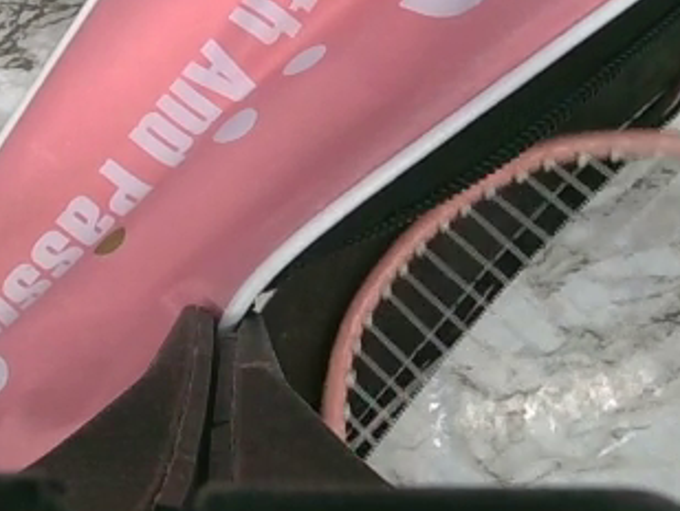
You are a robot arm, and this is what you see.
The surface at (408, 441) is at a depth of 307 mm.
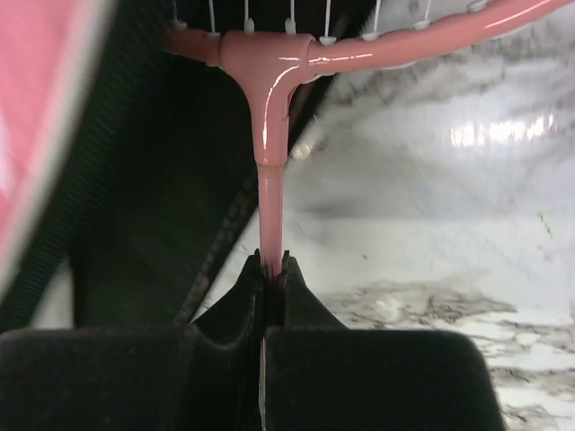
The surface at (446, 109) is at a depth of 128 mm.
